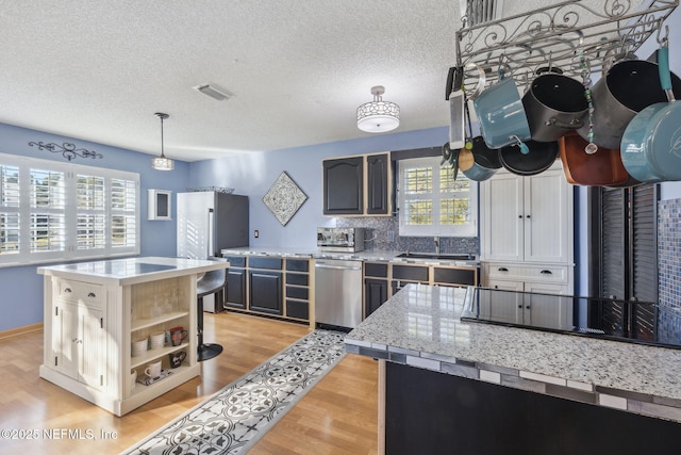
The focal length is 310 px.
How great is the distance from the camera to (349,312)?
354 cm

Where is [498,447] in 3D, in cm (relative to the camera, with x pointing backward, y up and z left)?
(-93, -66, -48)

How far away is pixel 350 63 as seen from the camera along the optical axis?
7.20ft

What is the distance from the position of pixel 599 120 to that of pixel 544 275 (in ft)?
7.33

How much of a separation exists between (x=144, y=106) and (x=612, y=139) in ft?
11.5

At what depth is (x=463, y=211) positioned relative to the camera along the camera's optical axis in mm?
3389

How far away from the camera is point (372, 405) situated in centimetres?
214

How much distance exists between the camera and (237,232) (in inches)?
189

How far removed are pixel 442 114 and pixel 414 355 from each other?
2981mm

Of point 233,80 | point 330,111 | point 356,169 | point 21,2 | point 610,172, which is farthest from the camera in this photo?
point 356,169

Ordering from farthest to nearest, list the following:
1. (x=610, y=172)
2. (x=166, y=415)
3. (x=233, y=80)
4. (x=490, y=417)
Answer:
(x=233, y=80)
(x=166, y=415)
(x=610, y=172)
(x=490, y=417)

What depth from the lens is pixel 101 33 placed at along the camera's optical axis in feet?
6.08

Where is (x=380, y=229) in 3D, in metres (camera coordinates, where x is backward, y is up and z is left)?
(-4.05, -0.03, -0.53)

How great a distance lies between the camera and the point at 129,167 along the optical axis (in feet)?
15.1

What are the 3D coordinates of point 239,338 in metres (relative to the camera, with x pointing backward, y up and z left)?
(-3.39, -1.23, 1.11)

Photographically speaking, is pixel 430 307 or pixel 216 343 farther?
pixel 216 343

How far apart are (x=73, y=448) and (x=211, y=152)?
4.01m

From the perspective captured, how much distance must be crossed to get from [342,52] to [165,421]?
8.77ft

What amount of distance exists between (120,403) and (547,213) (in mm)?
3629

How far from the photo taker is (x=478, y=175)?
135cm

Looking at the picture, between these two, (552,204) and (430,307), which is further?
(552,204)

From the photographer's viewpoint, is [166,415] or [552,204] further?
[552,204]

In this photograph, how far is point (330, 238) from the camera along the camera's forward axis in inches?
155
